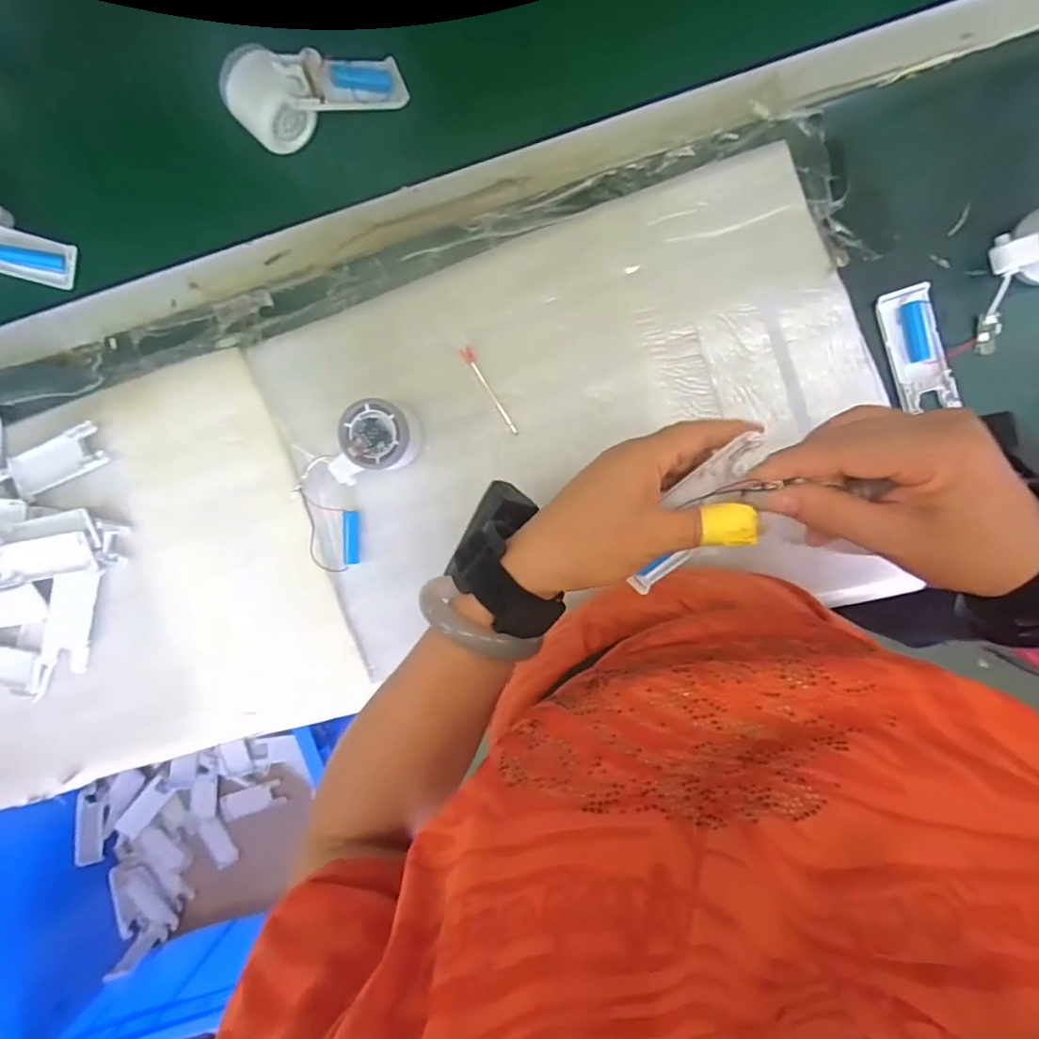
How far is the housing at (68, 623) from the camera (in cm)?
54.3
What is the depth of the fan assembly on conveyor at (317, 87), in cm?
47.2
